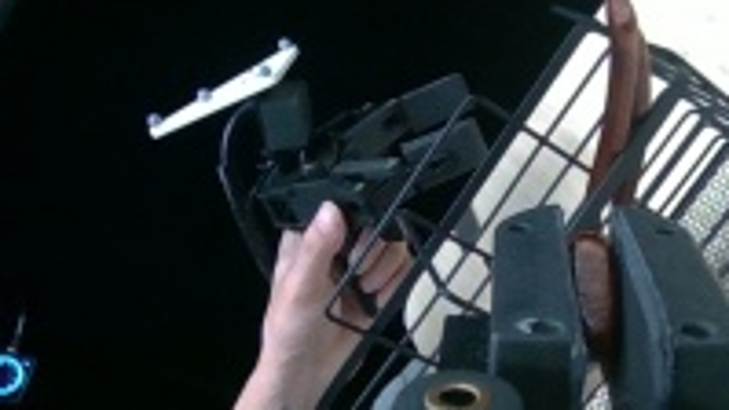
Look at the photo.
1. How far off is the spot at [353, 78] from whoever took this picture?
~44.2 inches.
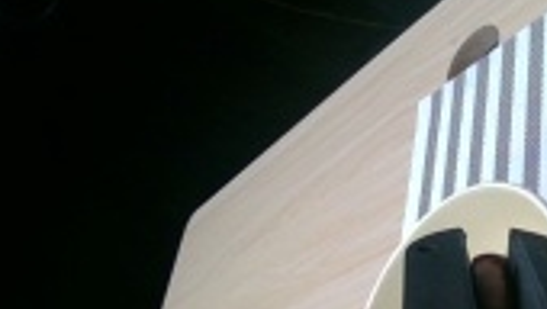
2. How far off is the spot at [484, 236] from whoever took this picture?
~10.6 inches.
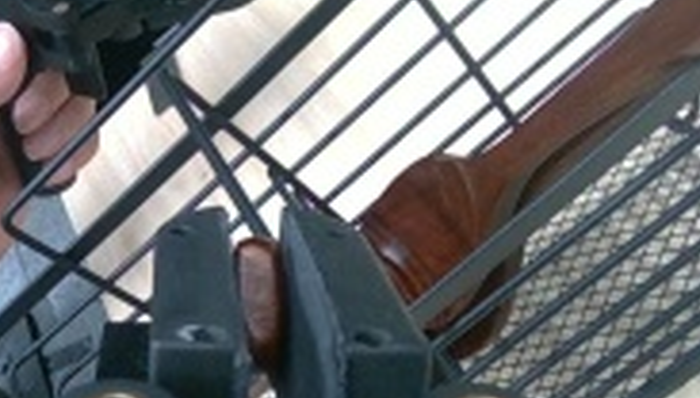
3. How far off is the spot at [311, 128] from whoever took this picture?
~14.5 inches.
